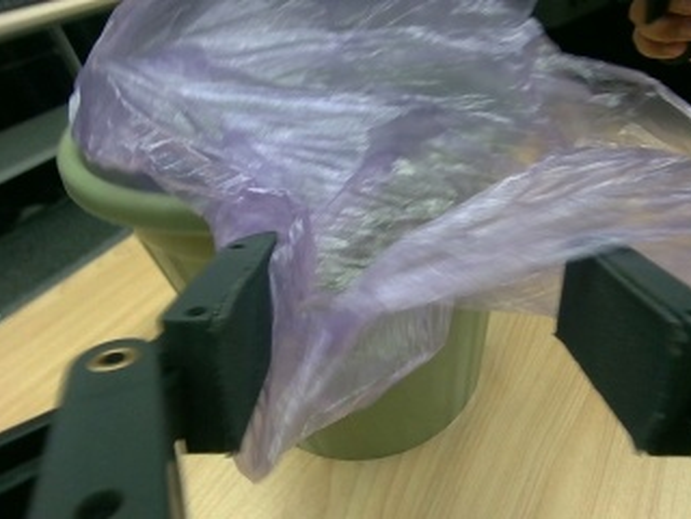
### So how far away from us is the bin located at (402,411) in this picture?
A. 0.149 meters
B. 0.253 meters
B

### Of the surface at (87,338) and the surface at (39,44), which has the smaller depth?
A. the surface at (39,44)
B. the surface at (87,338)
B

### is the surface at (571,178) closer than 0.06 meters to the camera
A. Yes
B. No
B

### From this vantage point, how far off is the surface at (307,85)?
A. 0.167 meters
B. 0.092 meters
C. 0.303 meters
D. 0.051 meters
A

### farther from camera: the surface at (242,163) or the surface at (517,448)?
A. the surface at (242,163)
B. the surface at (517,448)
B

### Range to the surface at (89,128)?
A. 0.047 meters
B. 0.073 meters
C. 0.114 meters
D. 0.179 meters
D

